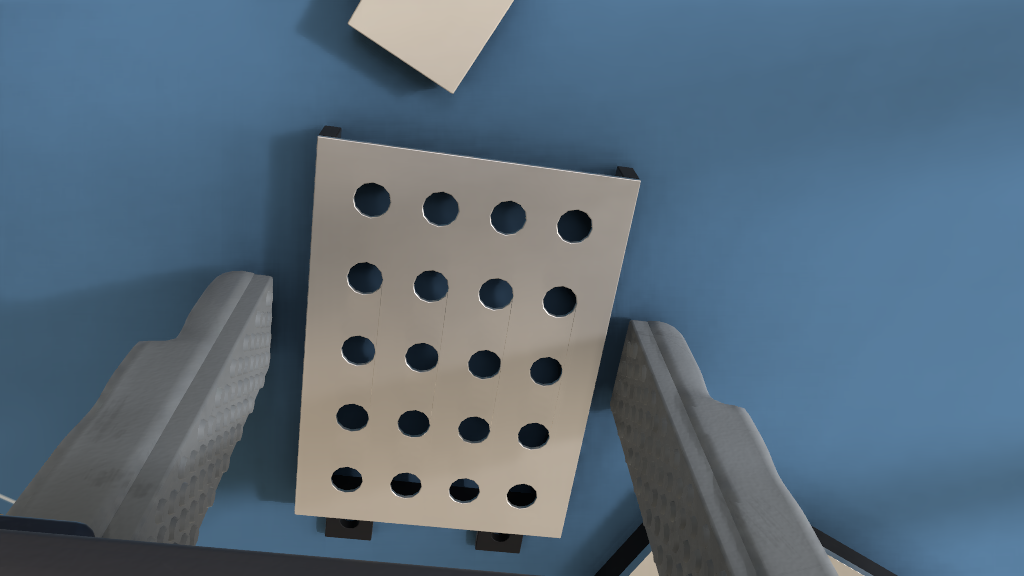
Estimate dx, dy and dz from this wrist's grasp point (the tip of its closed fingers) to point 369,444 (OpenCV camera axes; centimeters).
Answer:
(-1.6, 2.0, 0.3)

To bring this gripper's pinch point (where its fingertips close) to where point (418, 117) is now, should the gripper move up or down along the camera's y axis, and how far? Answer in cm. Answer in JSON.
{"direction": "up", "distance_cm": 4.1}

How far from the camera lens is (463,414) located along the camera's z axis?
165 mm

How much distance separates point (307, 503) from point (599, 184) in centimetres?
8.8

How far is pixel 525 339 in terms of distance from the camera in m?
0.158

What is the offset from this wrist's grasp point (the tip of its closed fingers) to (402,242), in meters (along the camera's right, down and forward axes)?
(-0.007, -0.019, -0.014)

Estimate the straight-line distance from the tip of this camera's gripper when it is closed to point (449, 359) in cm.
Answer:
0.5

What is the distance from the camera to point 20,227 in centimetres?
15.3

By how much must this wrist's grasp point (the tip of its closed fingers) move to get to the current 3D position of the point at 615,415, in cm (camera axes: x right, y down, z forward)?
(3.2, 1.4, 0.1)

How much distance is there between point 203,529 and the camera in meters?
0.183

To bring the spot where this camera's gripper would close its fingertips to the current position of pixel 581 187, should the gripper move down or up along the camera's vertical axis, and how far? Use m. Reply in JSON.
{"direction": "up", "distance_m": 0.028}

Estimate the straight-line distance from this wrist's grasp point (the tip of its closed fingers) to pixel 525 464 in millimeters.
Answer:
30

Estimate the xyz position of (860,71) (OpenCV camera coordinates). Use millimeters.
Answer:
(62, -38, 148)

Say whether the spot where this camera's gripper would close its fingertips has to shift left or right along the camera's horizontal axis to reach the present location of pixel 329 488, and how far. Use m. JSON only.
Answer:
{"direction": "left", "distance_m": 0.025}

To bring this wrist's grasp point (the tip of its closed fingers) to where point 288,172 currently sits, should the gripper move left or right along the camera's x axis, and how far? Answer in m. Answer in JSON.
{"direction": "left", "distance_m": 0.028}

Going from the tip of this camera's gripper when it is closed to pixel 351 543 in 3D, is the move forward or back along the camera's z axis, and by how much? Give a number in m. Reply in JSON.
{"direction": "forward", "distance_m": 0.024}

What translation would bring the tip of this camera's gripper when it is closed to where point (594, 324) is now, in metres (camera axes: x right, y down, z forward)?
(0.028, -0.004, -0.005)

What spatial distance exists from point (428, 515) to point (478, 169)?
0.075 m

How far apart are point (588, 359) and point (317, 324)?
2.03 inches

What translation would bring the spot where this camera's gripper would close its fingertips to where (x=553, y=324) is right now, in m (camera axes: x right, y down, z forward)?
(0.020, -0.004, -0.006)
